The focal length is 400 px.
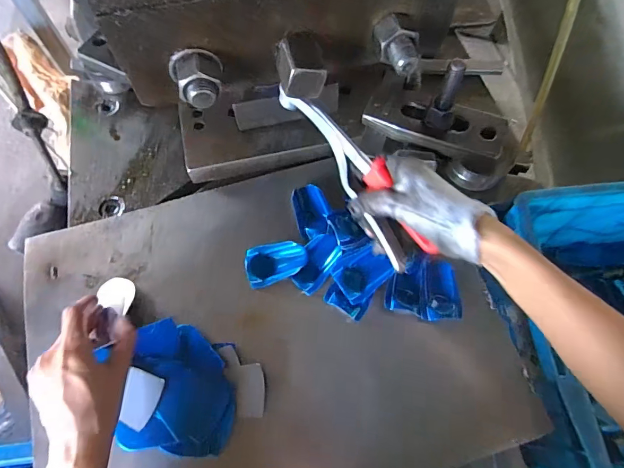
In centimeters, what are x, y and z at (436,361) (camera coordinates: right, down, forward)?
(15.9, 16.3, 51.0)

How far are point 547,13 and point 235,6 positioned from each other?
1.66 m

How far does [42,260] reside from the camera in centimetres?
44.0

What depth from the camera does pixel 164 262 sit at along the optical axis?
439mm

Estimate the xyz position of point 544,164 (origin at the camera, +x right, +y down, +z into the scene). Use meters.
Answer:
(0.762, -0.229, 1.304)

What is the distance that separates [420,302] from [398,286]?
27 mm

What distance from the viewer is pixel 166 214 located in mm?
462

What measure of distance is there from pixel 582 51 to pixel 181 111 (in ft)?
5.14

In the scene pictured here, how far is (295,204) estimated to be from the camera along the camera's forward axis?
0.46 metres

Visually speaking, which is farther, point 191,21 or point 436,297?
point 436,297

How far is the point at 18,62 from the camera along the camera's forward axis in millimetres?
1297

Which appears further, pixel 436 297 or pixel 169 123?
pixel 169 123

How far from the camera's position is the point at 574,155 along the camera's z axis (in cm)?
153.4

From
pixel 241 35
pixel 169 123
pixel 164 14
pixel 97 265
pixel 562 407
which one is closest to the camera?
pixel 164 14

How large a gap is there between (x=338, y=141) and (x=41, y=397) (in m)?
0.32

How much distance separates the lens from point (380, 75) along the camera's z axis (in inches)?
19.98

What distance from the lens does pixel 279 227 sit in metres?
0.45

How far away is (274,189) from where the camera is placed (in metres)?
0.47

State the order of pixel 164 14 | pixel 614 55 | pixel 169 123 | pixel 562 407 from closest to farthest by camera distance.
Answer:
pixel 164 14 → pixel 562 407 → pixel 169 123 → pixel 614 55

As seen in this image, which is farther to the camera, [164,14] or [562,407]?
[562,407]

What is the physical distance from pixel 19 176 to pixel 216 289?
1585 mm

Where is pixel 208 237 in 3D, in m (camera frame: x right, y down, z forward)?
(-0.116, 0.004, 0.447)

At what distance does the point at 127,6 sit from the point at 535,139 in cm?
136.2
